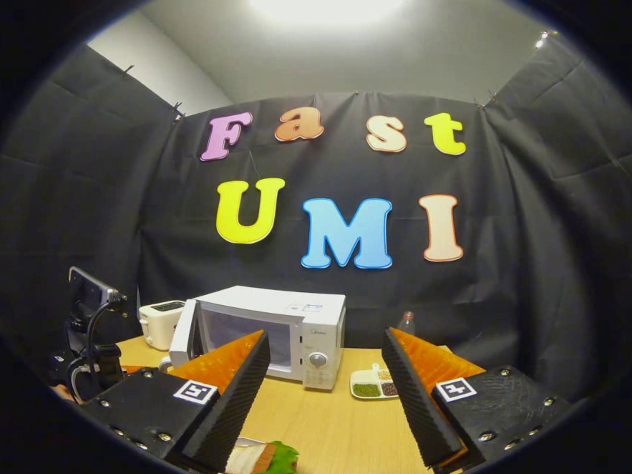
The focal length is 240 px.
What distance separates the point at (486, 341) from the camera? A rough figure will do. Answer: 64 cm
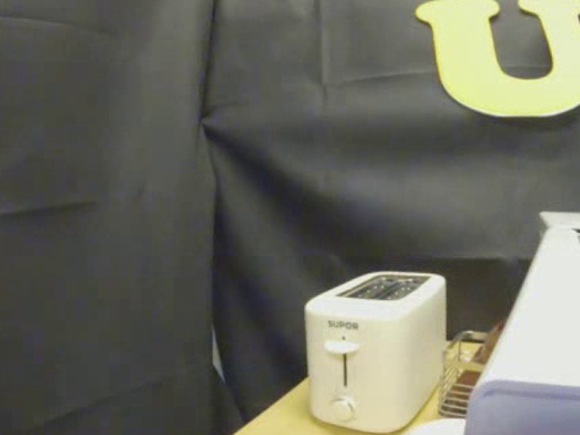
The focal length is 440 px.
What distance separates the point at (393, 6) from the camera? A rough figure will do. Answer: 83 cm
